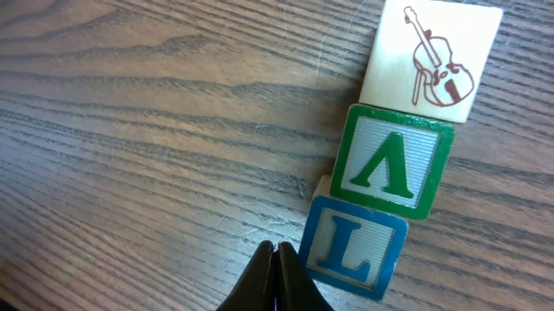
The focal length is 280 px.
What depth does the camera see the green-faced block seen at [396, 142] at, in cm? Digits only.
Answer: 8.1
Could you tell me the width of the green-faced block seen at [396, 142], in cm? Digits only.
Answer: 2.9
